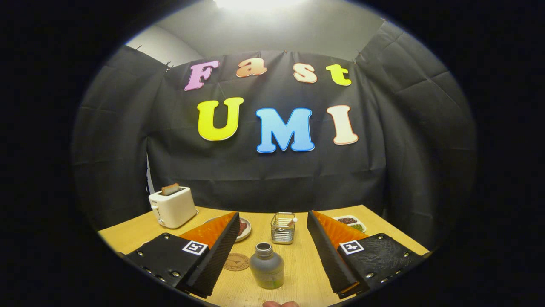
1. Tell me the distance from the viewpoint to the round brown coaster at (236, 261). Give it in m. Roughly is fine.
Close to 0.25 metres.
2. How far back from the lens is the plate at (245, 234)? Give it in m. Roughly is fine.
Close to 0.40 metres.
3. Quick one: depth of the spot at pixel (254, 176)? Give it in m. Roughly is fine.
I'd estimate 0.77 metres.
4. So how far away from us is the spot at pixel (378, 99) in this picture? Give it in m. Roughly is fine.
It's 0.69 metres away.
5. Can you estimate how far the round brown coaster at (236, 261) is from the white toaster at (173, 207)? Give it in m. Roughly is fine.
About 0.36 metres apart.
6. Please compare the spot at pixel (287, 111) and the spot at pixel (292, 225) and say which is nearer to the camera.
The spot at pixel (292, 225), I think.
